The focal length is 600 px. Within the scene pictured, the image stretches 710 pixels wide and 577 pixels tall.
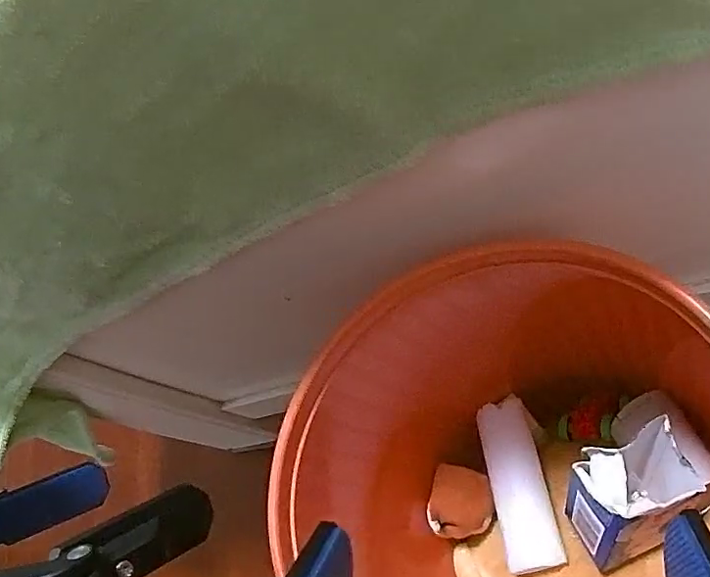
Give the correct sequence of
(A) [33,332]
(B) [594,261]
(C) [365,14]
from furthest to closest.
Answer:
(A) [33,332], (B) [594,261], (C) [365,14]

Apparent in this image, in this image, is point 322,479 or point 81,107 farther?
point 322,479

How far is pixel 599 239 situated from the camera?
1.002 feet

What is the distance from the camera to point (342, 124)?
0.687 feet

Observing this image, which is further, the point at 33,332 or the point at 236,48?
the point at 33,332

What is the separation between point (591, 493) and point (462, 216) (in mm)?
161

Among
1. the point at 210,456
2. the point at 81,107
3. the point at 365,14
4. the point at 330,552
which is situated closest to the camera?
the point at 330,552

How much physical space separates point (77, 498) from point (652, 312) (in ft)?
0.864

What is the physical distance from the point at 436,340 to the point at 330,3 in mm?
209

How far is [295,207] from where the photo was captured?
25.5 centimetres

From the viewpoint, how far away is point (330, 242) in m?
0.304

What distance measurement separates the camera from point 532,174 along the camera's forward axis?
0.255 metres

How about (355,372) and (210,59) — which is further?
(355,372)

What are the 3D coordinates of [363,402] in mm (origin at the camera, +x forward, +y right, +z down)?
(331, 4, 63)

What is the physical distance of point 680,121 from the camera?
0.697 feet

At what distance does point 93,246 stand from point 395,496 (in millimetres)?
236

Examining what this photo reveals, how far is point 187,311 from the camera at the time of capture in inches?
14.69

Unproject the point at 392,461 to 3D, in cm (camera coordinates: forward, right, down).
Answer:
(36.4, 2.1, 10.7)

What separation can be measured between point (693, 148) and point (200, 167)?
204 mm

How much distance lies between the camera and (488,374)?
37.4 centimetres

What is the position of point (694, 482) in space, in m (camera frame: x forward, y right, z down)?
(0.278, 0.183, 0.104)

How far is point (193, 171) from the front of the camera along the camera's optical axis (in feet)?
0.751

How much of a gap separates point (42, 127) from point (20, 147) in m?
0.016
